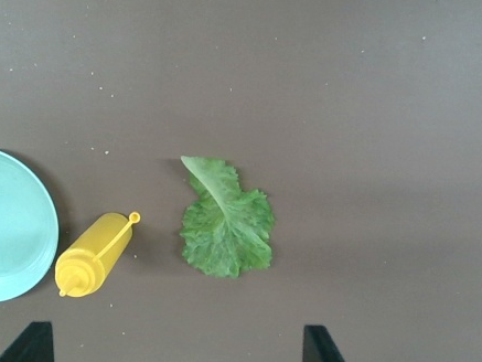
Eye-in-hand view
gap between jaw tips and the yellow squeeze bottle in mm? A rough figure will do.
250

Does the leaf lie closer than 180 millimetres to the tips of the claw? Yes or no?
no

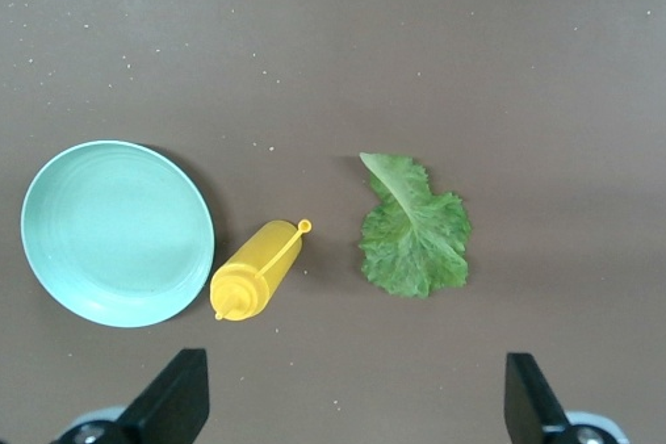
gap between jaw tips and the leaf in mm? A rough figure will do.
360

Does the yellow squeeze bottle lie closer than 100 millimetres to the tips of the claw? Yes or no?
no

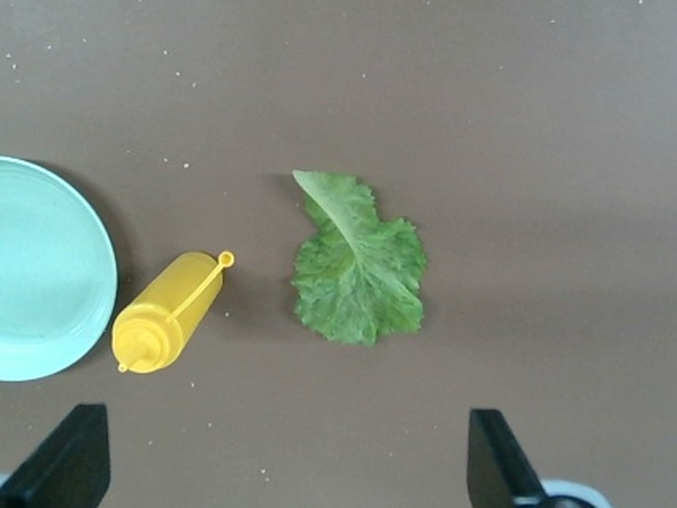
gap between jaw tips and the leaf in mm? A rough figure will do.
360

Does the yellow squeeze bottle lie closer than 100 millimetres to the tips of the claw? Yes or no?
no

